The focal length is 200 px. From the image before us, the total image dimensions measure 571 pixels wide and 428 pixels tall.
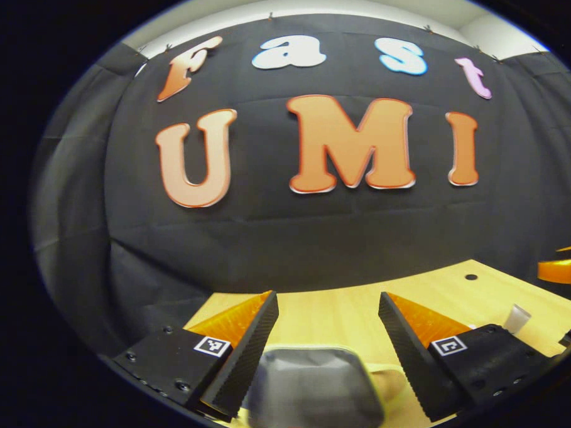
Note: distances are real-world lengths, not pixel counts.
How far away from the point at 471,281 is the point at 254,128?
0.92 meters

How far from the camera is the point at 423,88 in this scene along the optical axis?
0.39 m

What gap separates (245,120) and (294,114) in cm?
14.3

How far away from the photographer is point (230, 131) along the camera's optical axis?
53.7cm

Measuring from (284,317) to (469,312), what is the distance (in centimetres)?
55.5

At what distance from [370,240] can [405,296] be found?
25.1 centimetres

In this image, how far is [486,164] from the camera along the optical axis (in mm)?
404

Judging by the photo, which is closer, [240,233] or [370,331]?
[370,331]

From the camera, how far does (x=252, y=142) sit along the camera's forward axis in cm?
54.1

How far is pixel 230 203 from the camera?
0.61 meters

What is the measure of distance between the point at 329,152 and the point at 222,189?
1.113 feet

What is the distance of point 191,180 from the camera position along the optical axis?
1.958 ft

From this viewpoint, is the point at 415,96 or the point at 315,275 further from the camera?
the point at 315,275

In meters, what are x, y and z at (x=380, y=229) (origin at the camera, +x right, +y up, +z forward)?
(0.282, -0.054, 0.552)

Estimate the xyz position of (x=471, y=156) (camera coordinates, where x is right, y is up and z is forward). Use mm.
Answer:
(587, 221, 417)

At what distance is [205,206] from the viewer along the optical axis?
2.021 ft

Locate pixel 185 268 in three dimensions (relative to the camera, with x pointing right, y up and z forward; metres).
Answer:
(-0.409, -0.240, 0.708)

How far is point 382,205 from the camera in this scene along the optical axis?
0.53 metres

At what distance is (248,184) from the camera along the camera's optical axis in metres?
0.58

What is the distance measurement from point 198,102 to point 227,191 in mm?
356
